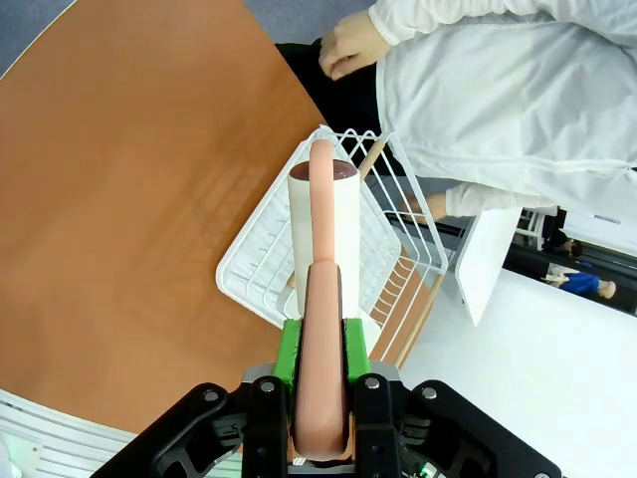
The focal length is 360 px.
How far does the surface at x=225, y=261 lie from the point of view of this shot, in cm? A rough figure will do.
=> about 49 cm
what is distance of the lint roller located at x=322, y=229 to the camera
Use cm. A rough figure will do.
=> about 18 cm
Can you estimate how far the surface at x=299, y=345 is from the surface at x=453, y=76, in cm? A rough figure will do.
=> about 58 cm
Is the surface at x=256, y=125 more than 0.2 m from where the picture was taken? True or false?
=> true
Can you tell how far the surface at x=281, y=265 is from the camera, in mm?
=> about 590 mm
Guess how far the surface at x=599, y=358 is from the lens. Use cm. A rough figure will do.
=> about 116 cm
